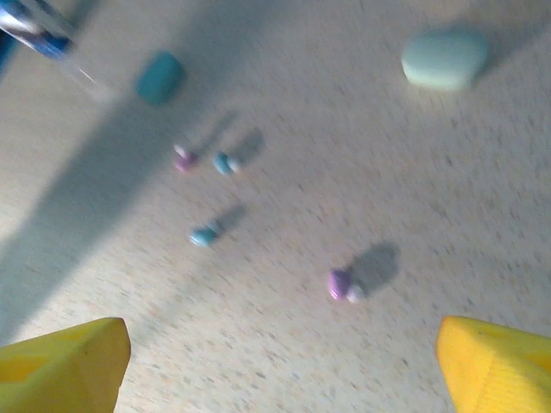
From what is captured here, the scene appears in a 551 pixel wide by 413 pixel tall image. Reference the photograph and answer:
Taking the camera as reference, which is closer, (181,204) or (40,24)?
(181,204)

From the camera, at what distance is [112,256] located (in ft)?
1.119

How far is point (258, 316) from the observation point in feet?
0.863

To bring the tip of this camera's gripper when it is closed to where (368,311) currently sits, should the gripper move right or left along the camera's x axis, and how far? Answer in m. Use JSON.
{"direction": "right", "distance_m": 0.062}

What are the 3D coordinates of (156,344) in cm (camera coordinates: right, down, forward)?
(-10.4, 11.6, 28.9)

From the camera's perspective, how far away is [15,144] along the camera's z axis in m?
0.482

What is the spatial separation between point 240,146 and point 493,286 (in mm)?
233

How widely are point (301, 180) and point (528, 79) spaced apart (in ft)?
0.597

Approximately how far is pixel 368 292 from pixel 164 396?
18.5cm

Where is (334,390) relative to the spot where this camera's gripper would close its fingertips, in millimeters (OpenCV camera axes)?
(38, 87, 133)

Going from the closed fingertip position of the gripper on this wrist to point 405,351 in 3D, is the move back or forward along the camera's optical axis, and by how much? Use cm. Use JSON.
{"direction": "forward", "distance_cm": 12.4}

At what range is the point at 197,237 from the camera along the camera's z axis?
293 millimetres

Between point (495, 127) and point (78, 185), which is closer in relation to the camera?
point (495, 127)

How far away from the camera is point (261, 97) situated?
0.334 metres

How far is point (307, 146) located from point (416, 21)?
146 millimetres

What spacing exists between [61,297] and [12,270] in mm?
100

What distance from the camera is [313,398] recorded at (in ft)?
0.750

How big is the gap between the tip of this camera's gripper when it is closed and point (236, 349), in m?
0.186

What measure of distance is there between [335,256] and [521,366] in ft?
0.629

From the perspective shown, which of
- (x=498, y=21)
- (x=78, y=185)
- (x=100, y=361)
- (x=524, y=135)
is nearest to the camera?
(x=100, y=361)

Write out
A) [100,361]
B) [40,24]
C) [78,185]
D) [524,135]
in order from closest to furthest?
[100,361] → [524,135] → [78,185] → [40,24]

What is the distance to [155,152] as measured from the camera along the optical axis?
0.366 meters

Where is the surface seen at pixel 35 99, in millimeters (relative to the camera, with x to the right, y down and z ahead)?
(-363, -167, 503)

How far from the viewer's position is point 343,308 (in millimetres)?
241

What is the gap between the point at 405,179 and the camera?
0.254 metres

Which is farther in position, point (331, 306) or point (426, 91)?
point (426, 91)

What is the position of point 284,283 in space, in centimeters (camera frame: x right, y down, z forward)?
(0.6, 5.7, 26.4)
